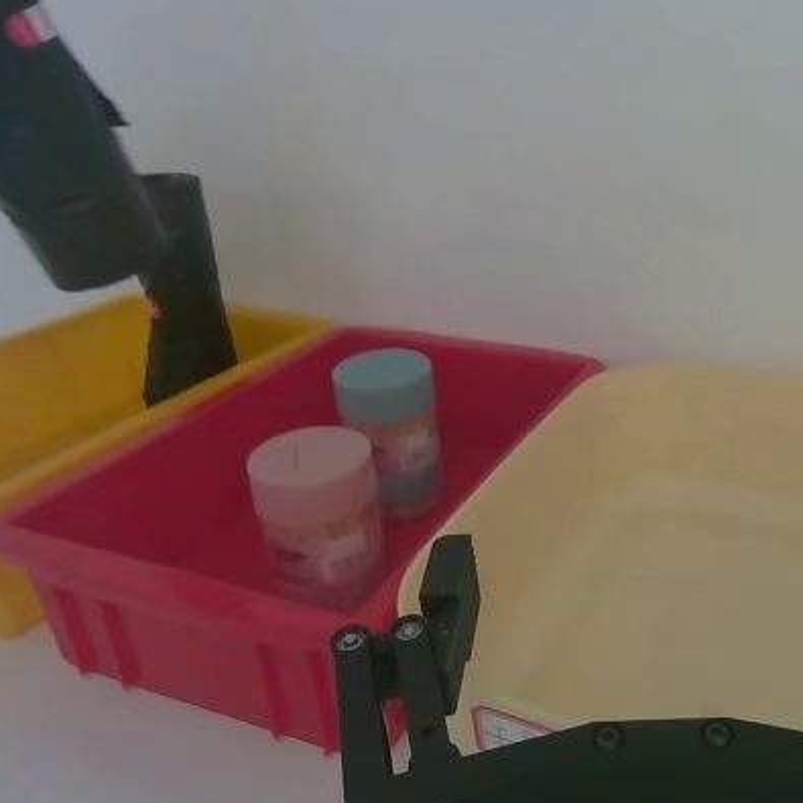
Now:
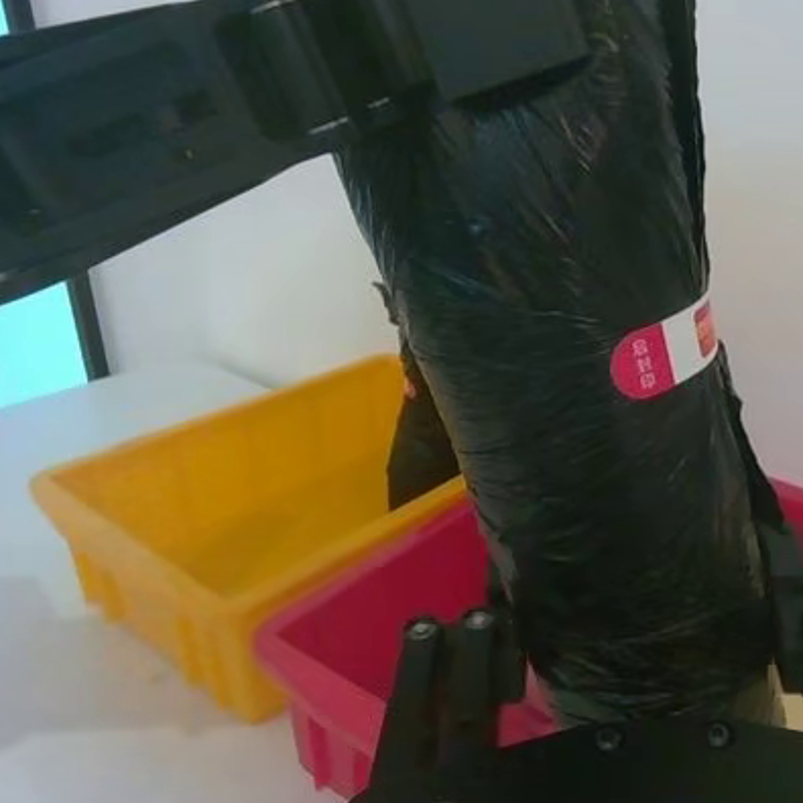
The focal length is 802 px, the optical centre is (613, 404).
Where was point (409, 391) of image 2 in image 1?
[155, 313]
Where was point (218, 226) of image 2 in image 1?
out of view
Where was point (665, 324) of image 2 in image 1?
moved
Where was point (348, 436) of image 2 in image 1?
[103, 375]
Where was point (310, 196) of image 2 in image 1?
hidden
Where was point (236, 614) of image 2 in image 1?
out of view
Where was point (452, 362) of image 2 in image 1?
moved
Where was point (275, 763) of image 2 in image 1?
[38, 662]
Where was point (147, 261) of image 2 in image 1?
out of view
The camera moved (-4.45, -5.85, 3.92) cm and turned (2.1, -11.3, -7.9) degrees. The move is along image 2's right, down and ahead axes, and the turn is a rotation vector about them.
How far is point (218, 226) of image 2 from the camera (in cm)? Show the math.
Match in image 1: out of view, so can't triangulate
Depth ≈ 65.7 cm
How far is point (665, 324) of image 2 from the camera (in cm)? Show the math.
Match in image 1: it moved, so can't triangulate
Depth ≈ 11.2 cm
